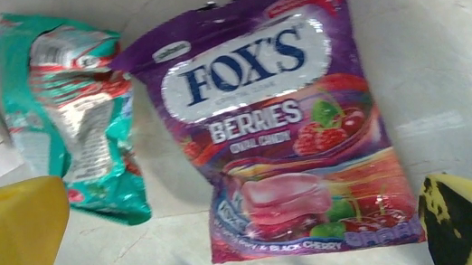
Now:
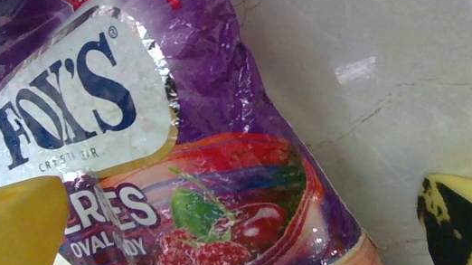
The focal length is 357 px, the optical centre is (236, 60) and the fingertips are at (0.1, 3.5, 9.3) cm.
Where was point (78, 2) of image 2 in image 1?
[271, 14]
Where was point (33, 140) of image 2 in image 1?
[213, 87]
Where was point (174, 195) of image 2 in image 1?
[315, 103]
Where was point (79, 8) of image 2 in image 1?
[275, 16]
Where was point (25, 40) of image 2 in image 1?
[226, 31]
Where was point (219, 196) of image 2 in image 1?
[337, 103]
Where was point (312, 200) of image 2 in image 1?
[375, 114]
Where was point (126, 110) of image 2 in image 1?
[300, 60]
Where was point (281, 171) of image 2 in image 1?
[365, 95]
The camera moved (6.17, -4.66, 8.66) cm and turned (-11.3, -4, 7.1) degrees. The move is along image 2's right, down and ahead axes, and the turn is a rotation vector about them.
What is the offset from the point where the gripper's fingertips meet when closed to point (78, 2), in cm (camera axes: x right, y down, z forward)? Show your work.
Same point in image 1: (271, 14)
Lens distortion: small
Without the rotation = (271, 14) rotated by (11.3, 4, -7.1) degrees = (288, -67)
Shift in x = 288 - 78 = 210 px
Pixels from centre = 288 - 236 = 52 px
Depth = (focal length * move right - pixels from centre * move ahead) / shift = (357 * 6.17 - 52 * 8.66) / 210 = (2202.69 - 450.32) / 210 = 1752.37 / 210 = 8.3 cm
Right of the camera = (x - centre x) * depth / focal length = (78 - 236) * 8.3 / 357 = -3.7 cm
Down from the camera = (y - centre y) * depth / focal length = (2 - 60) * 8.3 / 357 = -1.3 cm
Offset = (right, down, depth) - fingertips = (-3.7, -1.3, 8.3) - (0.1, 3.5, 9.3) = (-3.8, -4.8, -1.0) cm
Would the fingertips close on that exact spot? no
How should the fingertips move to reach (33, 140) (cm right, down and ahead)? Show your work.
Same point in image 1: (213, 87)
Lens distortion: small
Without the rotation = (213, 87) rotated by (11.3, 4, -7.1) degrees = (237, 18)
Shift in x = 237 - 33 = 204 px
Pixels from centre = 237 - 236 = 1 px
Depth = (focal length * move right - pixels from centre * move ahead) / shift = (357 * 6.17 - 1 * 8.66) / 204 = (2202.69 - 8.66) / 204 = 2194.03 / 204 = 10.8 cm
Right of the camera = (x - centre x) * depth / focal length = (33 - 236) * 10.8 / 357 = -6.1 cm
Down from the camera = (y - centre y) * depth / focal length = (140 - 60) * 10.8 / 357 = 2.4 cm
Offset = (right, down, depth) - fingertips = (-6.1, 2.4, 10.8) - (0.1, 3.5, 9.3) = (-6.2, -1.1, 1.5) cm
Would the fingertips close on that exact spot? no
